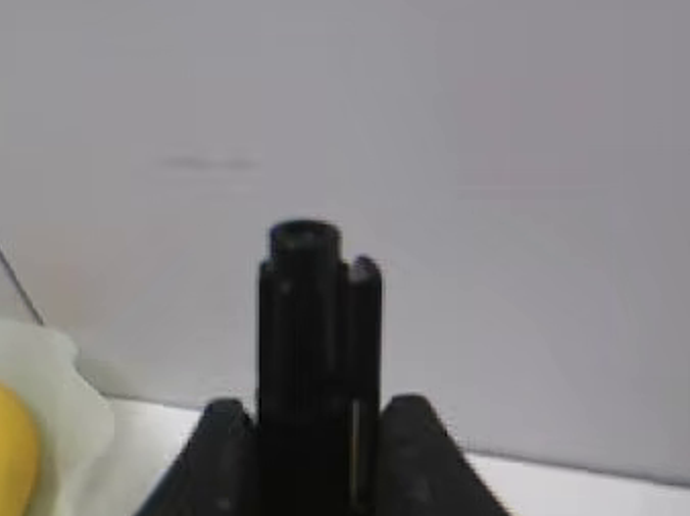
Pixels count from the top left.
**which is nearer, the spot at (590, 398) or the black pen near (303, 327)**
the black pen near (303, 327)

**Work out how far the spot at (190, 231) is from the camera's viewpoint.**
433 mm

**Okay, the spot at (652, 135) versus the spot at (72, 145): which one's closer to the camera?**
the spot at (652, 135)

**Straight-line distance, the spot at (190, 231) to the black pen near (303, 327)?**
338 mm

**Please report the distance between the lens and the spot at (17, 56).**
399 mm

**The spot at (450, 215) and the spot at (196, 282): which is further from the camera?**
the spot at (196, 282)

